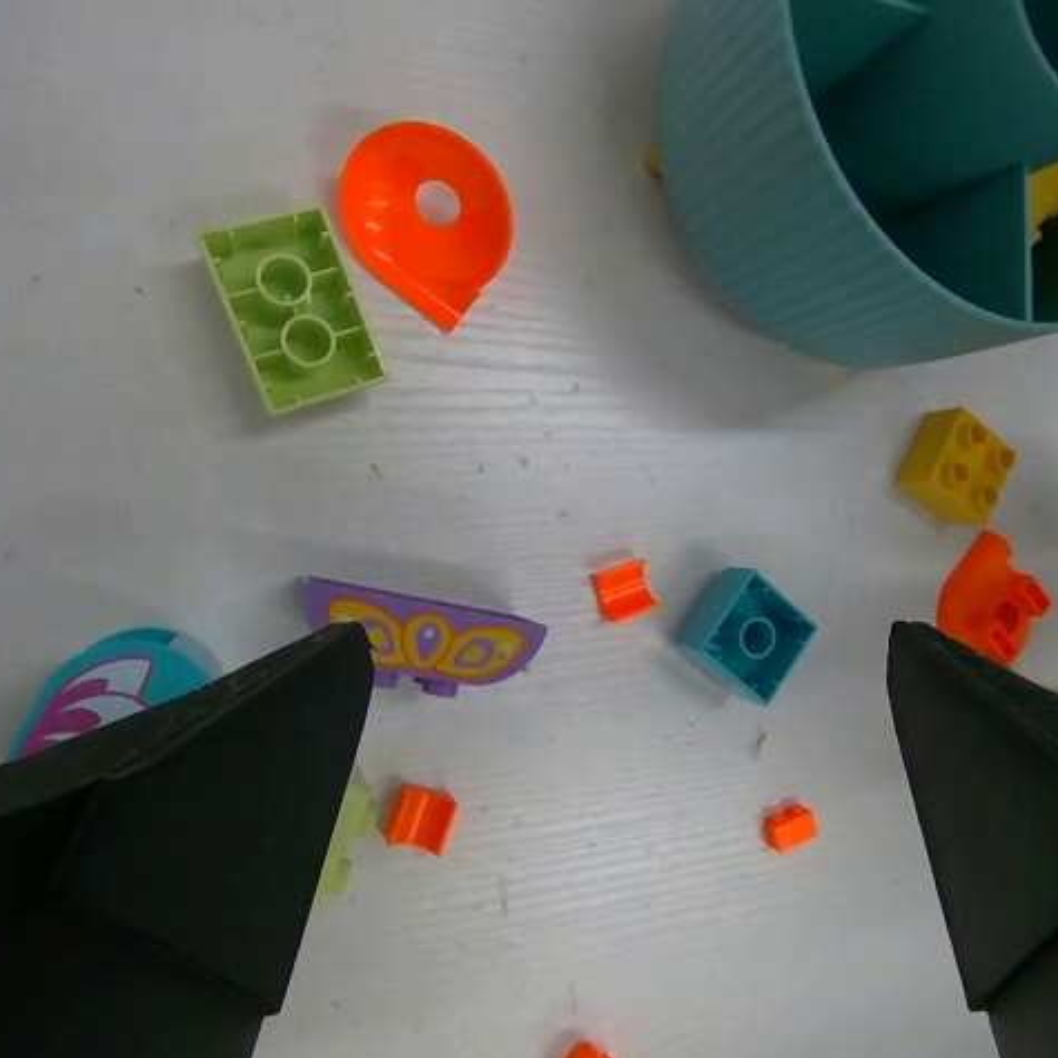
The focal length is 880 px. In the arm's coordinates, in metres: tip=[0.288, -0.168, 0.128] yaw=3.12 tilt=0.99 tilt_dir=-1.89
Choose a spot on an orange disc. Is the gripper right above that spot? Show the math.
Orange disc: at (435, 255)
Going straight down, the gripper lands at: (496, 619)
Gap right in the picture ≈ -0.013 m
Gap up in the picture ≈ 0.103 m
Picture right, in the arm's axes = (cos(yaw), sin(yaw)) = (cos(3.12), sin(3.12)) = (-1.000, 0.022)
Picture up, in the arm's axes = (-sin(yaw), cos(yaw)) = (-0.022, -1.000)
Move = gap right · picture right + gap up · picture up = -0.013 · (-1.000, 0.022) + 0.103 · (-0.022, -1.000) = (0.011, -0.103) m
Goal = tip + move = (0.288, -0.168) + (0.011, -0.103) = (0.299, -0.271) m
Distance to move = √(0.011² + (-0.103)²) = 0.104 m
Lined up (within 0.02 m)? 0.104 ≥ 0.02, so no
